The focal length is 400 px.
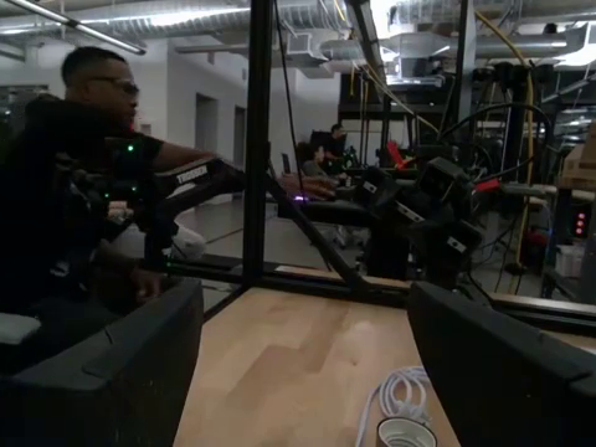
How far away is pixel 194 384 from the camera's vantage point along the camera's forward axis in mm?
461

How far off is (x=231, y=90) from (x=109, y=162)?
180.28 inches

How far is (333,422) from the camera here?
41.5cm

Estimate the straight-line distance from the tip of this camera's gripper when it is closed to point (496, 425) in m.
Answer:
0.051

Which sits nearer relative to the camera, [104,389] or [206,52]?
[104,389]

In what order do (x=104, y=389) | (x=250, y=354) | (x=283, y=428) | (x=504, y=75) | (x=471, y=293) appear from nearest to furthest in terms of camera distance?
(x=104, y=389), (x=283, y=428), (x=250, y=354), (x=471, y=293), (x=504, y=75)

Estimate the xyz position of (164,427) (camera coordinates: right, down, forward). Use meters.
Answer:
(-0.027, 0.041, 0.079)

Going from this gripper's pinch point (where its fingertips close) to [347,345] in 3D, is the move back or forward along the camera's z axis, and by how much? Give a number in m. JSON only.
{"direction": "forward", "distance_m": 0.476}

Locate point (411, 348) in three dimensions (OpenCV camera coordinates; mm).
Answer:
(161, 178, 591)

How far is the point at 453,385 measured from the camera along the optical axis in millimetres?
88

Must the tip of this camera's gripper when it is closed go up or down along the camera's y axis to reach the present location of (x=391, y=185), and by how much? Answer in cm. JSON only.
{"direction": "up", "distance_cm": 7.5}

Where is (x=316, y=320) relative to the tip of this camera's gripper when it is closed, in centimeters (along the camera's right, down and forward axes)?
(2.7, 13.9, 55.1)

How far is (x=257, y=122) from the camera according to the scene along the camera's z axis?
76.4 cm

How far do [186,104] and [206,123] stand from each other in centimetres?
32.7

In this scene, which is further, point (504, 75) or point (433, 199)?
point (504, 75)

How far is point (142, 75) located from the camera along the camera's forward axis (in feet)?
14.901

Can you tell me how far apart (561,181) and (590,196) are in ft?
0.618

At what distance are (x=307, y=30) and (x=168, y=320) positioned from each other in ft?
16.092

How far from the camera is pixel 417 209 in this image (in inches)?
23.61

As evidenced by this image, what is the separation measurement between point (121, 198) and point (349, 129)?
4.008 m

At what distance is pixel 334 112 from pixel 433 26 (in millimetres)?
1345

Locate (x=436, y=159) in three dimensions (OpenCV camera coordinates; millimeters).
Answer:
(198, -92, 600)

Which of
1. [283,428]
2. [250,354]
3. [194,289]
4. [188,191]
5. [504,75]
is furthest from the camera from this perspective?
[504,75]

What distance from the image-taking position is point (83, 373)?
5.8 centimetres

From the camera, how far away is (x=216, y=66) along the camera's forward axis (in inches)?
193.51

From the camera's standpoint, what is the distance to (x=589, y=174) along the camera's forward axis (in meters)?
2.248

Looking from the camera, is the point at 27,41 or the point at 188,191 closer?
the point at 188,191
